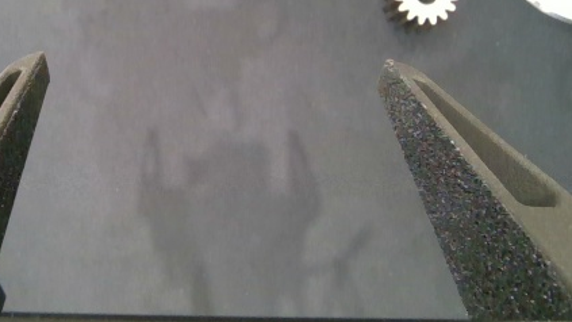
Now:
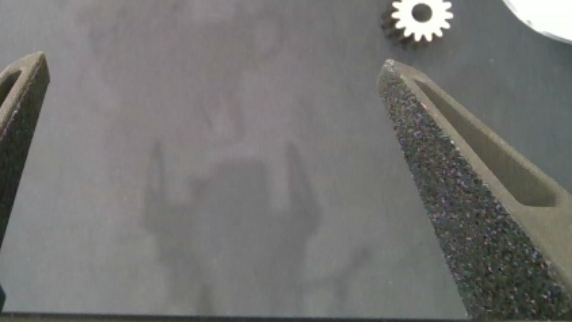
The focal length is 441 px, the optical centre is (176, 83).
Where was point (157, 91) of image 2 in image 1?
[149, 78]
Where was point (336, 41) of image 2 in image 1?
[336, 24]
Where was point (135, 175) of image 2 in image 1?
[128, 166]
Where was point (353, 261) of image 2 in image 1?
[353, 252]
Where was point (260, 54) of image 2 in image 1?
[256, 39]
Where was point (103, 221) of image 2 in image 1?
[95, 213]
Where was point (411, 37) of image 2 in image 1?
[415, 20]
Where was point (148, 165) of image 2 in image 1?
[140, 156]
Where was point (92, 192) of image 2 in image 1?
[83, 184]
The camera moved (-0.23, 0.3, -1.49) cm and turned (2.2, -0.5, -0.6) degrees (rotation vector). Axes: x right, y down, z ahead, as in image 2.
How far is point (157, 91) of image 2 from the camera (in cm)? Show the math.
Same point in image 1: (149, 78)
Lens distortion: small
Corrected for the turn = (149, 78) rotated by (-2.2, 0.5, 0.6) degrees = (153, 95)
Shift in x = 153 - 157 = -4 px, too small to triangulate
Depth ≈ 35.9 cm
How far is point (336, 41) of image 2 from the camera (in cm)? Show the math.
Same point in image 1: (336, 24)
Lens distortion: small
Corrected for the turn = (336, 24) rotated by (-2.2, 0.5, 0.6) degrees = (340, 43)
Shift in x = 340 - 336 = 4 px, too small to triangulate
Depth ≈ 34.9 cm
